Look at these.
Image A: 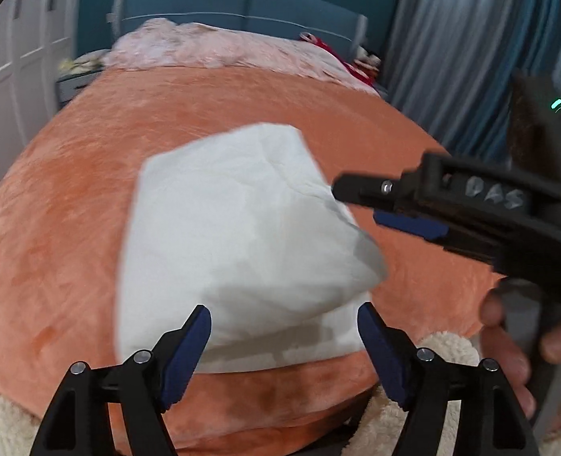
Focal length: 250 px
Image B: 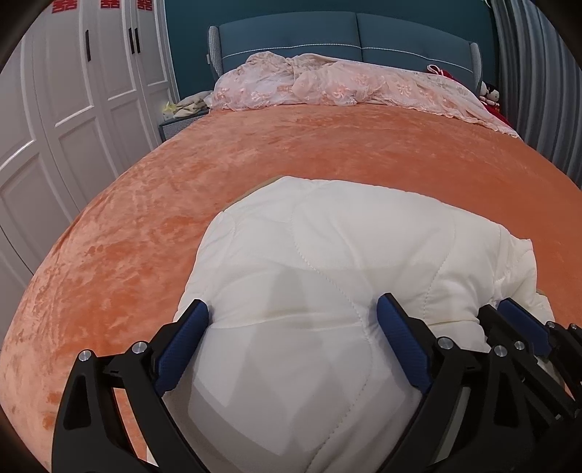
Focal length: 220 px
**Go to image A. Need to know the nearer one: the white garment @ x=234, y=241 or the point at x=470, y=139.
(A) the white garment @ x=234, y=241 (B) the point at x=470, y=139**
A

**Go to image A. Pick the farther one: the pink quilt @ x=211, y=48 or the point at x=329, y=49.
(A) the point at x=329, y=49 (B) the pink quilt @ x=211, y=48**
A

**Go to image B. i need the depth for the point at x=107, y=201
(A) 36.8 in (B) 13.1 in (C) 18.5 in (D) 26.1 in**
B

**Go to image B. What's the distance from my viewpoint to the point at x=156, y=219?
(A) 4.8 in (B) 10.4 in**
B

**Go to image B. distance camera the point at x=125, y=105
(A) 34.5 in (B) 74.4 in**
A

